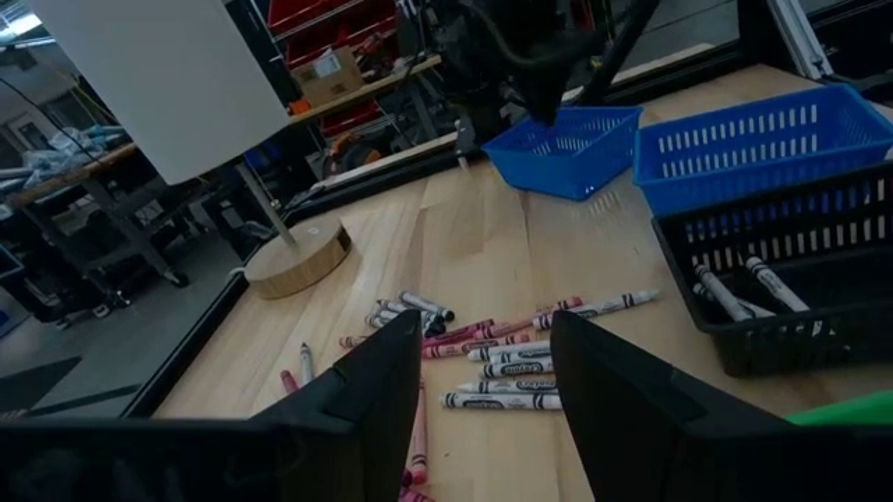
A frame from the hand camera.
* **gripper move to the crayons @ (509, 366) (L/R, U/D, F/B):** Right: 30 mm, down: 120 mm and forward: 166 mm
